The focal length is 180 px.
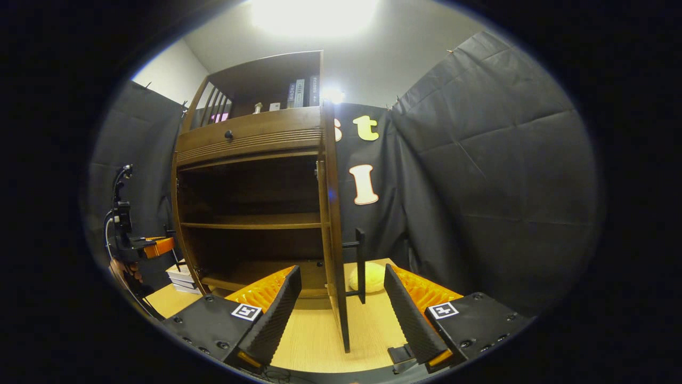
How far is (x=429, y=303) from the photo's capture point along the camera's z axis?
69mm

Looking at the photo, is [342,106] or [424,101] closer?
[424,101]

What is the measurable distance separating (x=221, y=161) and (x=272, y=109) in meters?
0.17

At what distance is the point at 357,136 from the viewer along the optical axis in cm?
54.9

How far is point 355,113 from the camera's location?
56.1 cm

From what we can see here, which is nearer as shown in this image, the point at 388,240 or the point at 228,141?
the point at 228,141

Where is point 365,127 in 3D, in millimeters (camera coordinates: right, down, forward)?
(85, -280, 563)

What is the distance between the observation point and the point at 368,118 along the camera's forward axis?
0.57m

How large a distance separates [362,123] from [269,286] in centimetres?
60.6

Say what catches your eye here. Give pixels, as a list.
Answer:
- inner shelf (256, 219)

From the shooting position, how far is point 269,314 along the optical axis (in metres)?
0.06

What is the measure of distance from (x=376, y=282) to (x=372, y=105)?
671mm

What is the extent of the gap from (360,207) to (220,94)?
20.20 inches

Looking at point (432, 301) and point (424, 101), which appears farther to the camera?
point (424, 101)

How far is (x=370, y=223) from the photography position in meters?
0.50

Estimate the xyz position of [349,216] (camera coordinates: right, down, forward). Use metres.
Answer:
(0.023, 0.068, 0.496)

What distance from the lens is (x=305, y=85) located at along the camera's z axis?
24.2cm

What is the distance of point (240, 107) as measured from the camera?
0.952ft
